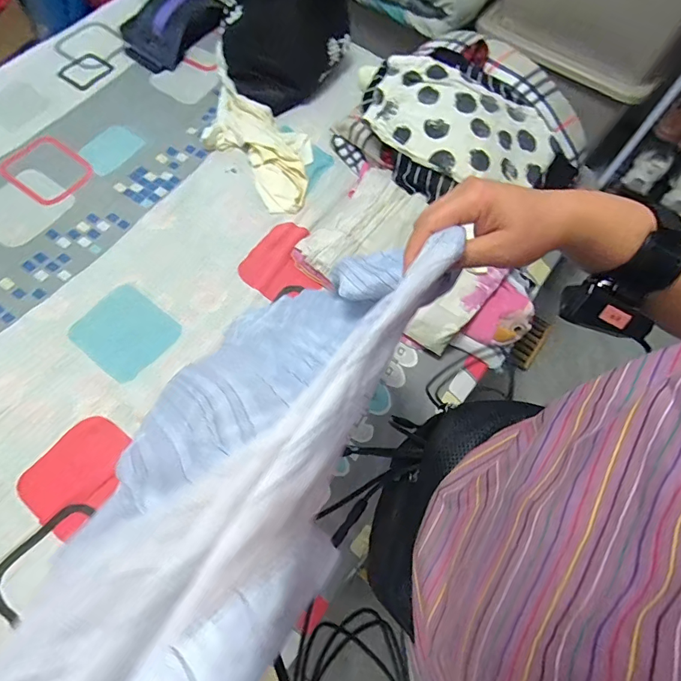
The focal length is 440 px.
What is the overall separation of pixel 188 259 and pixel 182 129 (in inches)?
17.38

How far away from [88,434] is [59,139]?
2.830ft

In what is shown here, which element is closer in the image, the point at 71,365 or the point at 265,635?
the point at 265,635

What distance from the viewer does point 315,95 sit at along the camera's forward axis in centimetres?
122.0

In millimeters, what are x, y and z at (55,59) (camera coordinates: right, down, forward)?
(-856, -845, 1314)

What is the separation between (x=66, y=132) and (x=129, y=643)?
1.453m

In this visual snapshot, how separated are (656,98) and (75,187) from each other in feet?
6.562

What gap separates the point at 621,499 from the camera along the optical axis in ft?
0.694

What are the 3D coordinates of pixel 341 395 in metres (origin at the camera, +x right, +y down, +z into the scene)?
(0.001, 0.025, 0.200)

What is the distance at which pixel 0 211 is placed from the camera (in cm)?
107.8

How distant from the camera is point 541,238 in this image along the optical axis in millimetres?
317

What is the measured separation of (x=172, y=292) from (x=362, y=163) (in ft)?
1.930

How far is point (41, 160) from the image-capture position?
1161 mm

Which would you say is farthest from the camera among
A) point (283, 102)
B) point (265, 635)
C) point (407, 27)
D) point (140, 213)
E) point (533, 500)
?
point (407, 27)

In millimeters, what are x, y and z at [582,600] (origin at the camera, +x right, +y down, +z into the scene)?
(107, 115, 192)

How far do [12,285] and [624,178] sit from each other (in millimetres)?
2134

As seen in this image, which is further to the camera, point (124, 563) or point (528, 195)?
point (528, 195)

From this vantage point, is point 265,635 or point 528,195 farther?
point 528,195

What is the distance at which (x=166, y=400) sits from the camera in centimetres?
48.5

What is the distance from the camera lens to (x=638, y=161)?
1.685 m

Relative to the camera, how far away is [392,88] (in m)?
0.970

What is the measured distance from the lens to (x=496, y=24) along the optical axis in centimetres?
157.1

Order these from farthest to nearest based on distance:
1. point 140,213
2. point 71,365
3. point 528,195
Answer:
1. point 140,213
2. point 71,365
3. point 528,195
